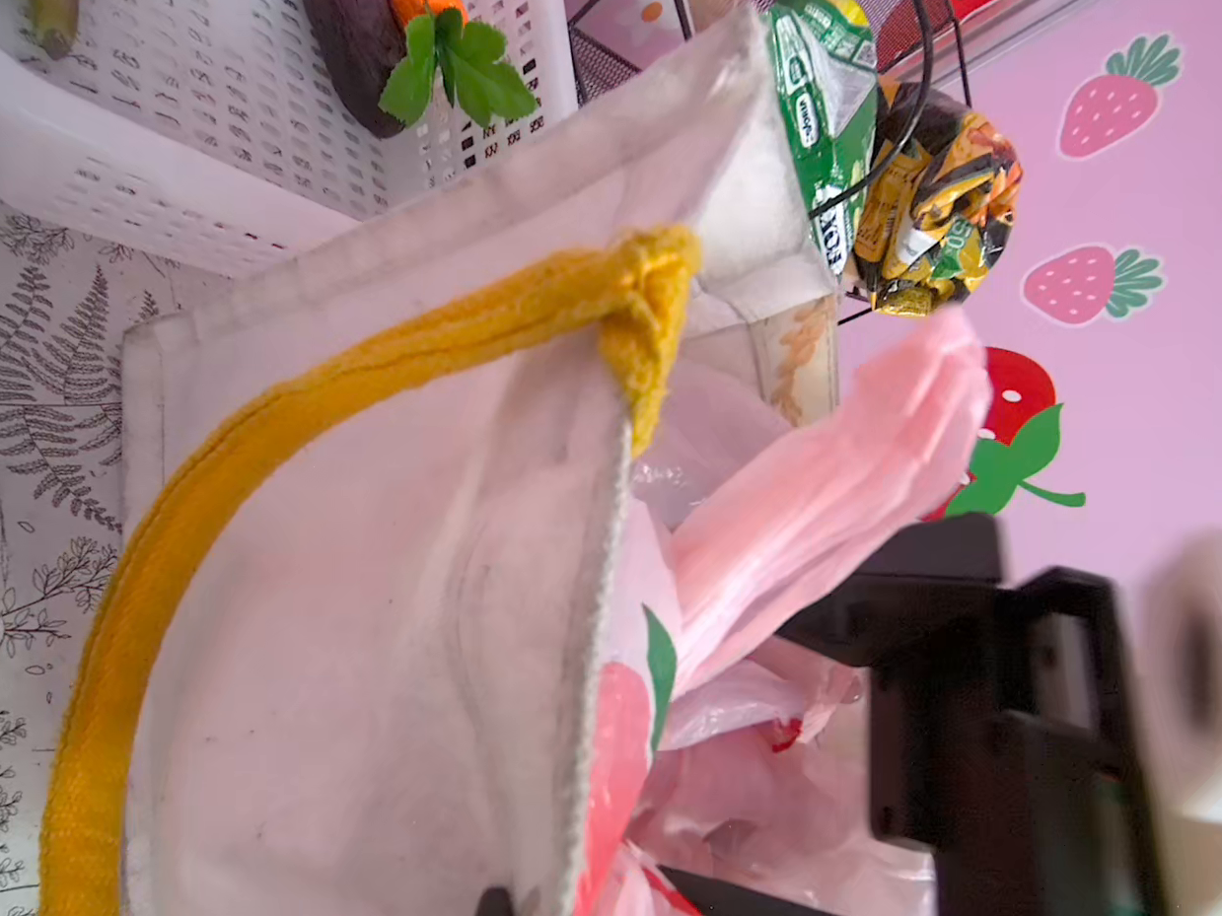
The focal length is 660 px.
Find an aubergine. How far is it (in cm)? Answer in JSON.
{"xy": [344, 6], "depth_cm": 32.8}
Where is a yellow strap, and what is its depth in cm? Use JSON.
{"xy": [620, 289], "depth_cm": 8.8}
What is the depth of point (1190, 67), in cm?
56.0
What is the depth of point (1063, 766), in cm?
14.0
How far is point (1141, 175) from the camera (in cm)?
58.0
